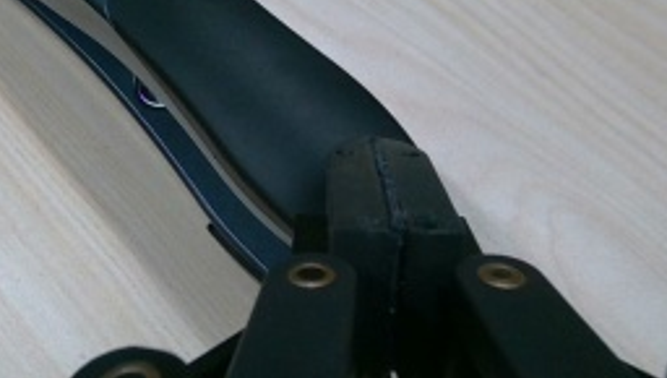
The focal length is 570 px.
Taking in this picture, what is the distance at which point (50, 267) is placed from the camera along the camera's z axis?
0.614ft

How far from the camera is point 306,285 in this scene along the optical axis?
0.235ft

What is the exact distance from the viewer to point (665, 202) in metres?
0.202

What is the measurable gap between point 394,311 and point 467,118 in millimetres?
140

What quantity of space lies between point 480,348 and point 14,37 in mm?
217

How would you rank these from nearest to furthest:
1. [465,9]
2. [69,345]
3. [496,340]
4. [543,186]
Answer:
[496,340] < [69,345] < [543,186] < [465,9]

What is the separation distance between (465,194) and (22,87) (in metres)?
0.167

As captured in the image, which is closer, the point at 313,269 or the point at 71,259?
the point at 313,269

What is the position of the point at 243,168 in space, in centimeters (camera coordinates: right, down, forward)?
(-1.8, -0.4, 11.0)

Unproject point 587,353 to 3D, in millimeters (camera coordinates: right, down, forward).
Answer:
(26, 17, 60)

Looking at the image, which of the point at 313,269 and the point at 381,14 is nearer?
the point at 313,269

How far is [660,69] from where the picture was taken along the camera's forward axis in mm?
219

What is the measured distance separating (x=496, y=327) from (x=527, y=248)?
139 millimetres

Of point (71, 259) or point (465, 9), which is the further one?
point (465, 9)

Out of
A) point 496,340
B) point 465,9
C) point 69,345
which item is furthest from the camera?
point 465,9

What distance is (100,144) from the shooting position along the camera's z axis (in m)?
0.200

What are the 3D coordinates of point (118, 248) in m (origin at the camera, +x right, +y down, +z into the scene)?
(-0.072, 0.020, 0.190)

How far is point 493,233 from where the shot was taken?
19.6cm

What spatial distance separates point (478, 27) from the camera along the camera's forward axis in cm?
22.1

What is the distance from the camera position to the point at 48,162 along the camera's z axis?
0.198m

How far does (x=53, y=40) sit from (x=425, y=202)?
0.185 m

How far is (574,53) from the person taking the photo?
0.720 feet

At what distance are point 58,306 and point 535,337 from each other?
0.542 feet
